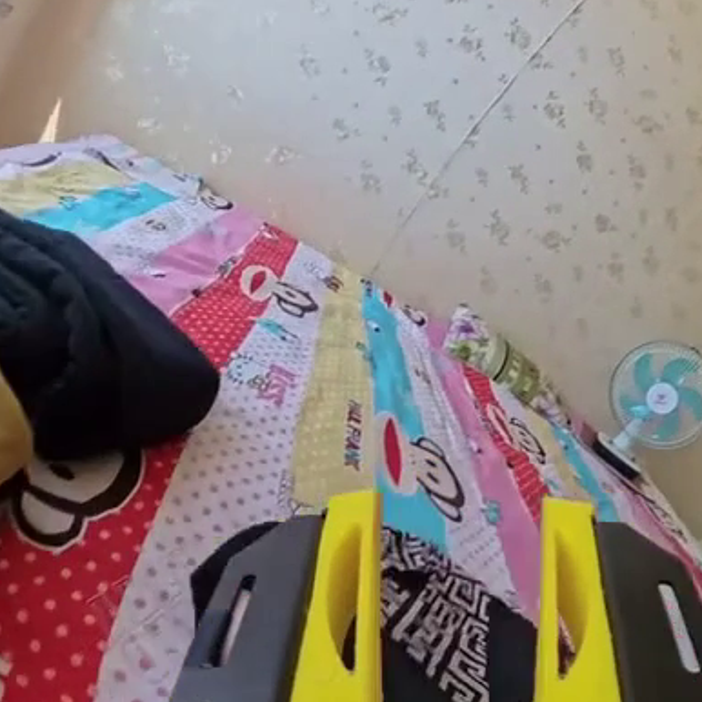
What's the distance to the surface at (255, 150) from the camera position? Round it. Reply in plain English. Judging by eye, the surface at (255, 150) is 1.5 metres from the camera.
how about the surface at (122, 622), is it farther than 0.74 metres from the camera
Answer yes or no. No
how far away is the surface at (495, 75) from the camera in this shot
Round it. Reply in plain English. The distance from the camera to the surface at (495, 75) comes out to 1.4 metres.
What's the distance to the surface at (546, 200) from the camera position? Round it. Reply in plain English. The surface at (546, 200) lies at roughly 1.5 metres from the camera.
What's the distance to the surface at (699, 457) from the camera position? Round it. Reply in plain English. The surface at (699, 457) has a depth from the camera of 1.9 metres.
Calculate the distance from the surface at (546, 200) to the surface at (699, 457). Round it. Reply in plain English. Between the surface at (546, 200) and the surface at (699, 457), the distance is 1.3 metres.
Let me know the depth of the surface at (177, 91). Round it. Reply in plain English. Relative to the camera, the surface at (177, 91) sits at a depth of 1.4 metres.
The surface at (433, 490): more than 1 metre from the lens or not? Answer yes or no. No
